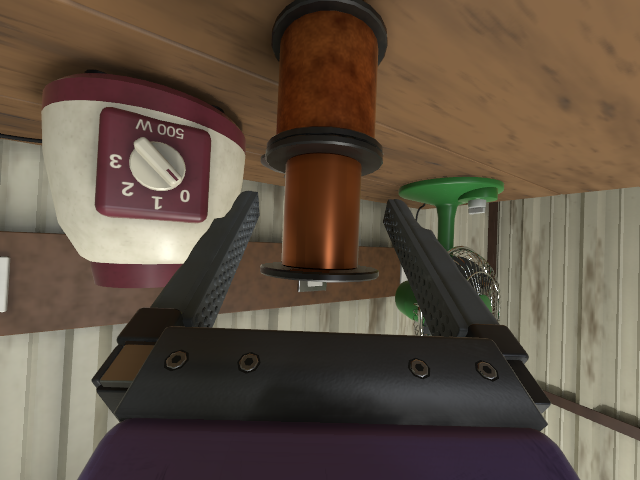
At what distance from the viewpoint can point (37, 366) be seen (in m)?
0.441

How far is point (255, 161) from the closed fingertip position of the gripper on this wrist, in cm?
32.8

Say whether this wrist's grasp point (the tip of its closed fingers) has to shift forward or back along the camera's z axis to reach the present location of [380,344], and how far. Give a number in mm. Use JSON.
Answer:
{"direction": "back", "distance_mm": 106}

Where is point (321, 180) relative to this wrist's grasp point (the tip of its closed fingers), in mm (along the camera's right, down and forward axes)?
(-1, -14, -14)

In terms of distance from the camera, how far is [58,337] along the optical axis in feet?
1.492

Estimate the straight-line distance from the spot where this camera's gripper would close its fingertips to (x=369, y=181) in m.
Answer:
0.417

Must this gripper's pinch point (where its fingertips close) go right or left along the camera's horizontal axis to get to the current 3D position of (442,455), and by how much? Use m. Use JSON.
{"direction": "right", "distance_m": 0.019}

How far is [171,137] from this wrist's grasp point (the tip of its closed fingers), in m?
0.150

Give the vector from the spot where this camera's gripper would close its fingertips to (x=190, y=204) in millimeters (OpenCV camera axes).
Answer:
(-114, -10, 57)

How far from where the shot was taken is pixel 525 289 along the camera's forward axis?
111.3 cm

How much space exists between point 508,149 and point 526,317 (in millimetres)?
1080

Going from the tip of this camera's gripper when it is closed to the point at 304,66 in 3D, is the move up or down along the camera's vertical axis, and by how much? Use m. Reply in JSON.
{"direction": "up", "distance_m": 0.080}

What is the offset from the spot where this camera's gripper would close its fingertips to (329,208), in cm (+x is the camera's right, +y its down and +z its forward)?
(0.4, 0.3, -1.4)

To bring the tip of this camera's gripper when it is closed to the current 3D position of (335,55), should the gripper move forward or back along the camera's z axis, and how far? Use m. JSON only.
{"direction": "back", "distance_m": 0.019}

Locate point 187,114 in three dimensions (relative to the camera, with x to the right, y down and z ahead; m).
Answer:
(-0.116, -0.110, 0.226)

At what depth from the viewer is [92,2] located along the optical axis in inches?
6.14

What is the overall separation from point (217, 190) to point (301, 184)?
13.8 centimetres

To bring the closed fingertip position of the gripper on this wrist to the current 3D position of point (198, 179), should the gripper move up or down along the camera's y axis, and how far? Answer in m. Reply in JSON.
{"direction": "up", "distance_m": 0.032}

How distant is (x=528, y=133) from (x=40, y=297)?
0.734 m

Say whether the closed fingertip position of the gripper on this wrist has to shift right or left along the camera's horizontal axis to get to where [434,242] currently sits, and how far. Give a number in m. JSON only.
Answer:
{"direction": "right", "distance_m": 0.052}
